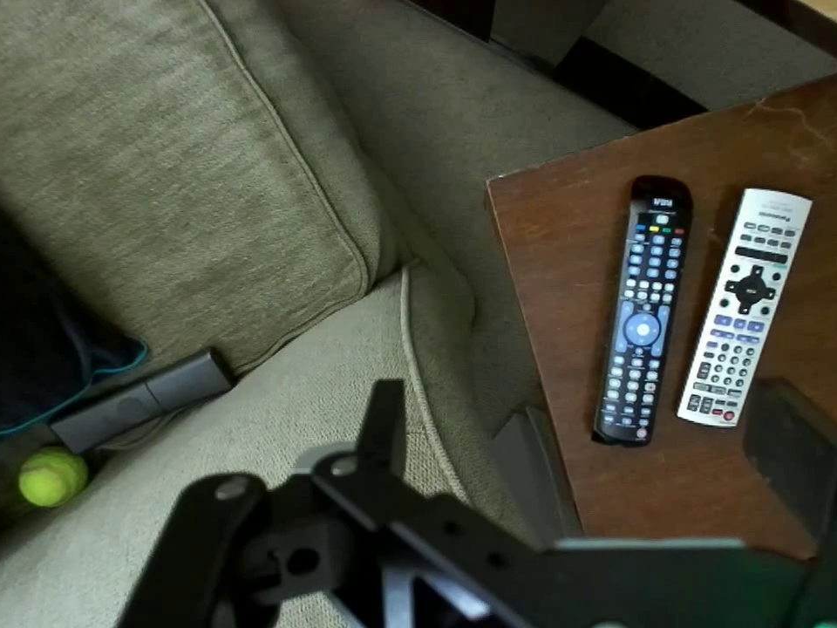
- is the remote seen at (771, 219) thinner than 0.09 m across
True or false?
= True.
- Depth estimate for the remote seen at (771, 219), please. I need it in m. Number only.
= 0.480
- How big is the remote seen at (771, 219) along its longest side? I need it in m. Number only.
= 0.191
